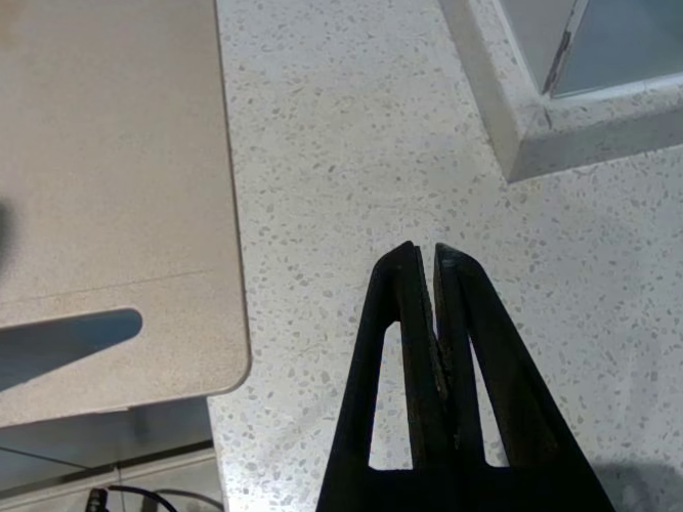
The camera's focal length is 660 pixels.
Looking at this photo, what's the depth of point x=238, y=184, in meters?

Depth: 0.381m.

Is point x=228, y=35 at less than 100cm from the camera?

Yes

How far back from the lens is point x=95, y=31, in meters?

Estimated at 0.420m.

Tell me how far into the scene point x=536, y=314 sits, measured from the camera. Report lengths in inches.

It's 13.6in away.

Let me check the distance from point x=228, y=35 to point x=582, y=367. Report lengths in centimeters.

28.8cm

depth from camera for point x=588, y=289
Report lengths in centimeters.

Roughly 34.9cm.

